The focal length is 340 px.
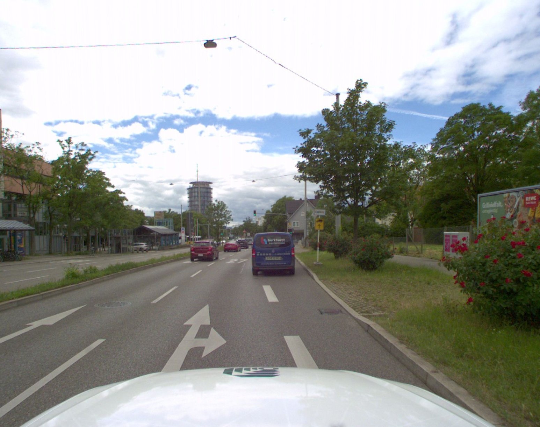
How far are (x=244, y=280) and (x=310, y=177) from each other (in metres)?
6.11

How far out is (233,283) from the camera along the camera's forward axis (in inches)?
471

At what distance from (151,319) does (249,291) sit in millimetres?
3866

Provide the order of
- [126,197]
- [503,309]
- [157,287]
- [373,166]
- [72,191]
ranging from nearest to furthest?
[503,309], [157,287], [373,166], [72,191], [126,197]

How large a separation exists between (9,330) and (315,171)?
1310cm

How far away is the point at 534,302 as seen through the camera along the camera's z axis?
545 cm

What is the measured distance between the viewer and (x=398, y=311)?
657 cm

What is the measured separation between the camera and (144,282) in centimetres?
1197

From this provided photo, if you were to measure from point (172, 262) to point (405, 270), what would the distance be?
48.9ft

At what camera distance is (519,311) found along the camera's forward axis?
198 inches

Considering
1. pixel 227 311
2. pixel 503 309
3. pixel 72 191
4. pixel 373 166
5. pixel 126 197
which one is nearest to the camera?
pixel 503 309

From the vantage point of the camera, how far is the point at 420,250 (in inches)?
894

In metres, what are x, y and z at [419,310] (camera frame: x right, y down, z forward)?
(2.58, 1.68, 6.01)

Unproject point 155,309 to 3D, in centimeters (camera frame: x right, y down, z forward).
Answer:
(-255, 209, 720)

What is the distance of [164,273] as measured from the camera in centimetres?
1523

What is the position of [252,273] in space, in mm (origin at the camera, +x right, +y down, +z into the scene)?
(-849, 2669, 15022)

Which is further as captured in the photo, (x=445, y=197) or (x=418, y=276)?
(x=445, y=197)

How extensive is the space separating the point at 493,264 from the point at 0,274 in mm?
21945

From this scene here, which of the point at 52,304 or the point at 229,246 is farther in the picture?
the point at 229,246

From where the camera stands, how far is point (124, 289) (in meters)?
10.3

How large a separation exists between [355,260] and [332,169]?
410 centimetres

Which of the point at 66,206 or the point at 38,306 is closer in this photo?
the point at 38,306

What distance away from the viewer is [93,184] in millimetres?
39112
